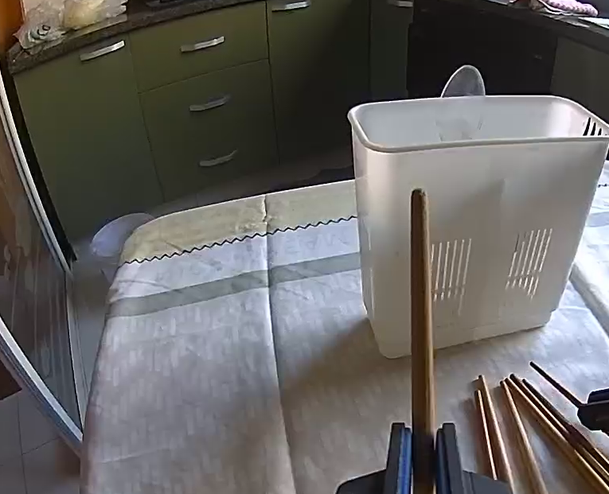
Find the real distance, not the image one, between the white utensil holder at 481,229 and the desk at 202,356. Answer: 212mm
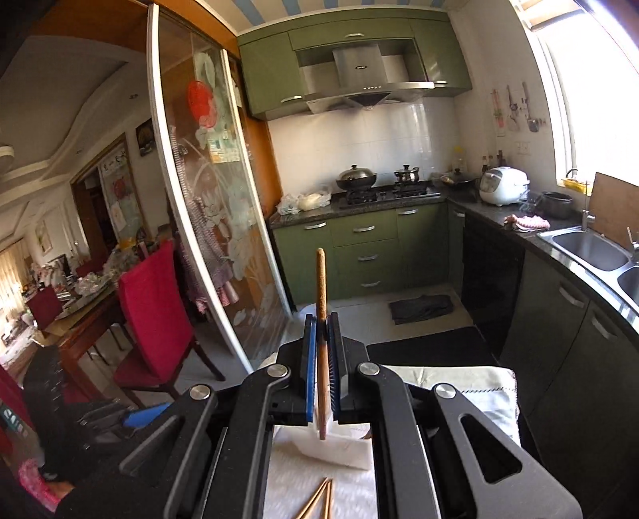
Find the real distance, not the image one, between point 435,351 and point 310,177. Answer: 1685mm
